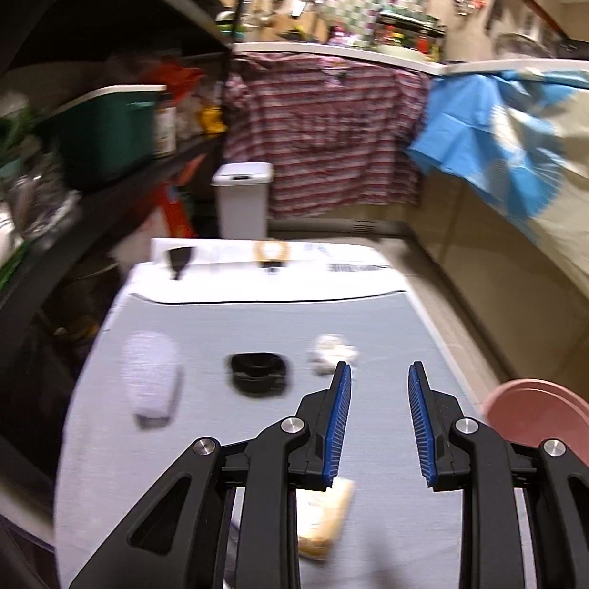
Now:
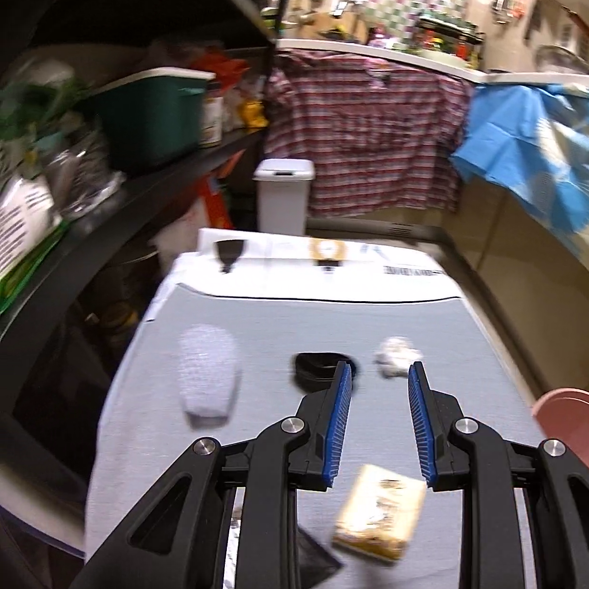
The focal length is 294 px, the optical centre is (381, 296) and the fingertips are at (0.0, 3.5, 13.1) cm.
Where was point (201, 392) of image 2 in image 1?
[142, 393]
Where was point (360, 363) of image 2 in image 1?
[292, 362]
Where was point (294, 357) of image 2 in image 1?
[230, 358]
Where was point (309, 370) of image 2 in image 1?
[243, 370]
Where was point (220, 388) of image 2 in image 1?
[160, 390]
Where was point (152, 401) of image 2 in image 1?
[106, 405]
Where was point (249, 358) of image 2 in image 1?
[192, 360]
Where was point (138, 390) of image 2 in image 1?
[95, 395]
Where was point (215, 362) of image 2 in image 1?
[155, 365]
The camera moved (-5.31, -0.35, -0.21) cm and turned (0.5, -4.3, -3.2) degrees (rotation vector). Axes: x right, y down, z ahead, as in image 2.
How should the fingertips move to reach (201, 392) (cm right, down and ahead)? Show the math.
Match in image 1: (142, 393)
Lens distortion: too large to triangulate
Depth ≈ 21.4 cm
Right of the camera ≈ -15.9 cm
Down from the camera ≈ 8.4 cm
From the fingertips = (right, down, depth) − fingertips = (-15.9, 8.4, 21.4) − (0.0, 3.5, 13.1) = (-15.9, 4.9, 8.3) cm
Is that point where the fingertips would close? no
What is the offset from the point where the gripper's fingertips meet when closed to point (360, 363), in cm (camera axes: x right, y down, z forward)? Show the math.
Match in image 1: (292, 362)
Lens distortion: too large to triangulate
Depth ≈ 32.7 cm
Right of the camera ≈ -2.3 cm
Down from the camera ≈ 7.6 cm
From the fingertips = (right, down, depth) − fingertips = (-2.3, 7.6, 32.7) − (0.0, 3.5, 13.1) = (-2.3, 4.1, 19.6) cm
Is that point where the fingertips would close? no
